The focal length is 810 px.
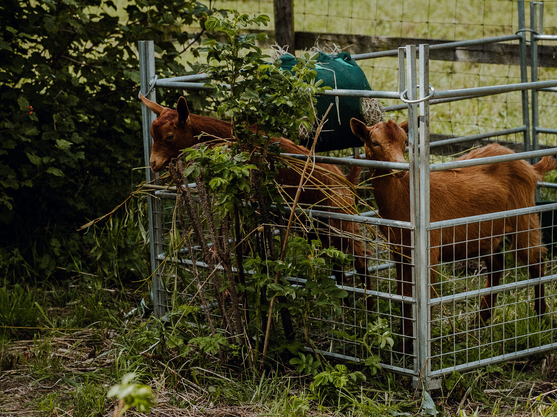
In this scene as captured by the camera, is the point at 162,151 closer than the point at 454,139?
Yes

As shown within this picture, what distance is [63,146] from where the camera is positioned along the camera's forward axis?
527 centimetres

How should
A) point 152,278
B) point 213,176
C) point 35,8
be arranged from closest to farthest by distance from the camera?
point 213,176
point 152,278
point 35,8

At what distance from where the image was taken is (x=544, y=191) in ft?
20.9

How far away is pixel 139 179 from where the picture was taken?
240 inches

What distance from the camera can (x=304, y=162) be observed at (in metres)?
4.21

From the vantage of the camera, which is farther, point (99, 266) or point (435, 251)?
point (99, 266)

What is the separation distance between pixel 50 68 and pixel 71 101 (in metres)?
0.38

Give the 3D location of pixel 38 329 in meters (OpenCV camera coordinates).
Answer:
(-1.43, 0.72, 4.79)

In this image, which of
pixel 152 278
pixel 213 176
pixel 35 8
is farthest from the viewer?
pixel 35 8

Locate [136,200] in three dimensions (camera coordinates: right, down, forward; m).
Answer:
(-1.02, -0.06, 5.76)

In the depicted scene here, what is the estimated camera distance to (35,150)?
5.49 m

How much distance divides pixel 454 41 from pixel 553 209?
82.5 inches

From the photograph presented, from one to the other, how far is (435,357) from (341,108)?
1381mm

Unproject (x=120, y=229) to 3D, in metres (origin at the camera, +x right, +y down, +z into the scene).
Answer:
(-1.09, 0.15, 5.58)

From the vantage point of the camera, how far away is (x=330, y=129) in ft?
14.3

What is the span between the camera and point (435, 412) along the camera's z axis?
3.77m

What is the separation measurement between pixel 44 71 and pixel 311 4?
10856 mm

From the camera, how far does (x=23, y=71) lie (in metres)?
5.47

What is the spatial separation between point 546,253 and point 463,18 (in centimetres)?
948

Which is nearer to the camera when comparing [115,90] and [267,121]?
[267,121]

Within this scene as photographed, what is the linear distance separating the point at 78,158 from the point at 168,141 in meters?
1.28

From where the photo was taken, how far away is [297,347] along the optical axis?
4.08 m
